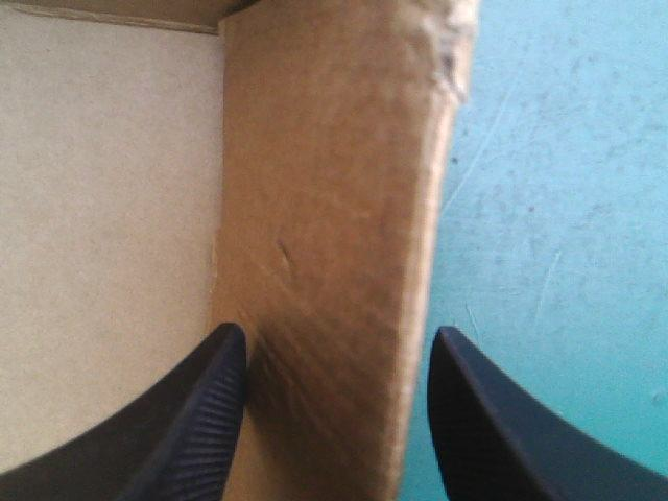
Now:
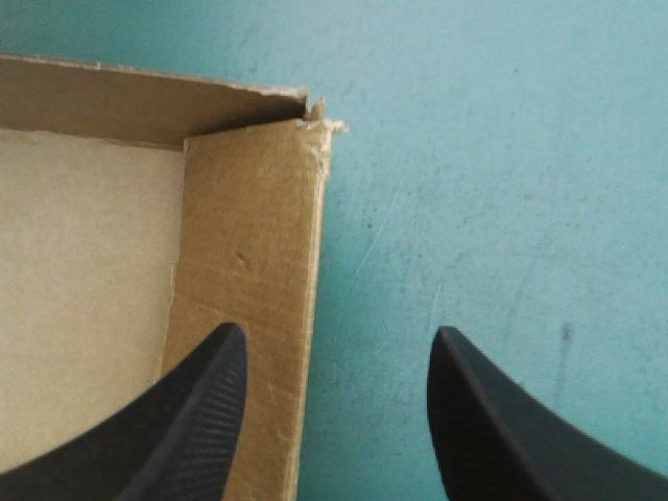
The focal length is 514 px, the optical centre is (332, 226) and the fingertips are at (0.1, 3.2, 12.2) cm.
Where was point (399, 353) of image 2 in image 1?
[486, 352]
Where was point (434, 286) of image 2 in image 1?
[549, 256]
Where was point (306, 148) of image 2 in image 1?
[409, 19]
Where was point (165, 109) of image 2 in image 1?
out of view
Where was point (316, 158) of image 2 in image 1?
[436, 45]
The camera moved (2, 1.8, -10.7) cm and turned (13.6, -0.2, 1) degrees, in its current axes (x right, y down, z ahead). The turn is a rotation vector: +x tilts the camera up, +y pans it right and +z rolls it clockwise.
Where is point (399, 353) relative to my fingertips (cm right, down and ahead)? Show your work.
In image 1: (486, 352)
Lens distortion: small
With the camera's turn undone = (486, 352) rotated by (-13.6, 0.2, -1) degrees = (506, 489)
Disparity in y = 489 - 353 = 136 px
Pixels from centre = 489 - 226 = 263 px
Depth = (focal length × move down - pixels from centre × move ahead) / disparity = (514 × 1.8 - 263 × (-10.7)) / 136 = (925.2 - (-2814.1)) / 136 = 3739.3 / 136 = 27.5 cm
Right of the camera = (x - centre x) × depth / focal length = (399 - 332) × 27.5 / 514 = 3.6 cm
Down from the camera = (y - centre y) × depth / focal length = (353 - 226) × 27.5 / 514 = 6.8 cm
From the fingertips = (right, down, depth) - fingertips = (3.6, 6.8, 27.5) - (0.1, 3.2, 12.2) = (3.5, 3.6, 15.3) cm
Is that point where the fingertips would close? no
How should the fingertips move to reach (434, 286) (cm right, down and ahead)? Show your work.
In image 1: (549, 256)
Lens distortion: small
With the camera's turn undone = (549, 256) rotated by (-13.6, 0.2, -1) degrees = (562, 379)
Disparity in x = 562 - 434 = 128 px
Pixels from centre = 562 - 332 = 230 px
Depth = (focal length × move right - pixels from centre × move ahead) / disparity = (514 × 2 - 230 × (-10.7)) / 128 = (1028 - (-2461)) / 128 = 3489 / 128 = 27.3 cm
Right of the camera = (x - centre x) × depth / focal length = (434 - 332) × 27.3 / 514 = 5.4 cm
Down from the camera = (y - centre y) × depth / focal length = (286 - 226) × 27.3 / 514 = 3.2 cm
From the fingertips = (right, down, depth) - fingertips = (5.4, 3.2, 27.3) - (0.1, 3.2, 12.2) = (5.3, 0.0, 15.1) cm
Is that point where the fingertips would close? no
